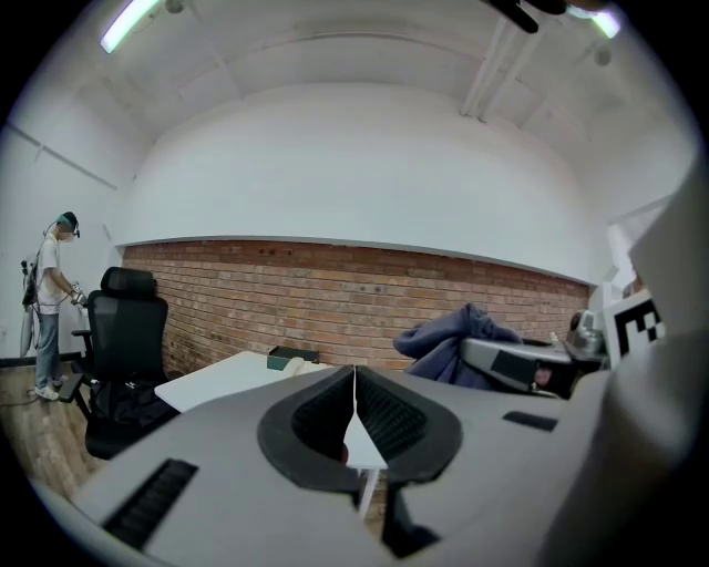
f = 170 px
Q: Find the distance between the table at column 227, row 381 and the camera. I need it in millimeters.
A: Around 525 millimeters.
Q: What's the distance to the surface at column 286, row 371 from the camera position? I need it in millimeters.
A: Around 600 millimeters.
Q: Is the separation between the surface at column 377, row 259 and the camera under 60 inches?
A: yes
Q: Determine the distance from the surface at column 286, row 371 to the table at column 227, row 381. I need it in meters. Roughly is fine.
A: 0.26 meters or so.
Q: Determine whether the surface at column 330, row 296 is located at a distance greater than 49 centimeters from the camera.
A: yes
